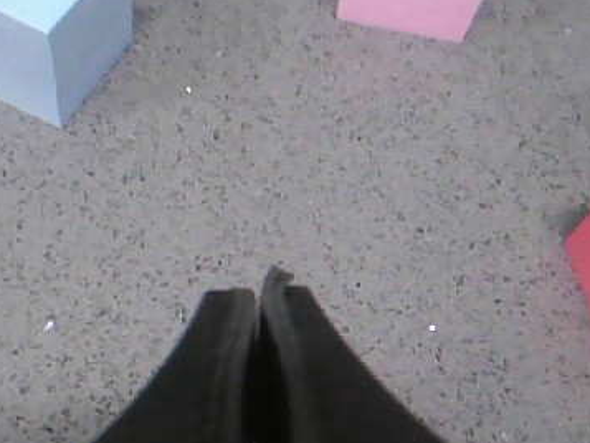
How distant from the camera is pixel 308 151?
349 millimetres

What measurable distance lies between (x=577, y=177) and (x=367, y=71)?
10.4cm

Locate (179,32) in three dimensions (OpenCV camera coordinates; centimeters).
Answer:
(-5.4, -8.8, 37.1)

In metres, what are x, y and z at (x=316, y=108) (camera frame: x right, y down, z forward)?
(0.010, -0.051, 0.361)

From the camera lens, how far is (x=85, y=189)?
1.057 feet

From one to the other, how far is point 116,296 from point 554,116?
21.6 centimetres

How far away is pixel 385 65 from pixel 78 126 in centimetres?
14.5

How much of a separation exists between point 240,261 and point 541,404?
0.12 meters

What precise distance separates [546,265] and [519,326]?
3.1 centimetres

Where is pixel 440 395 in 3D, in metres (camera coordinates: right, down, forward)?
(0.052, 0.063, 0.303)

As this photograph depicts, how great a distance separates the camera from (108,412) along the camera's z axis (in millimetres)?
281

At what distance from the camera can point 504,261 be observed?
336 mm

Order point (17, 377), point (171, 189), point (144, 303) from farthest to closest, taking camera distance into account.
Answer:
point (171, 189) > point (144, 303) > point (17, 377)

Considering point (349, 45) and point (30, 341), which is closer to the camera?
point (30, 341)

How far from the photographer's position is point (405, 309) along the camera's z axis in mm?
318

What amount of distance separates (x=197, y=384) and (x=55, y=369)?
210mm

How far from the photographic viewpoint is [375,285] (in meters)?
0.32

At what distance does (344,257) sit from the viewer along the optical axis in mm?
325

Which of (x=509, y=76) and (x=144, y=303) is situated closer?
(x=144, y=303)

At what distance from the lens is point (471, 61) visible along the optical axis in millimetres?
389

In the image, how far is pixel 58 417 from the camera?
27.7cm

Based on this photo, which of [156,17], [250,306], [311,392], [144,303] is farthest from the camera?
[156,17]

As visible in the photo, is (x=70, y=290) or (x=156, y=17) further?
(x=156, y=17)
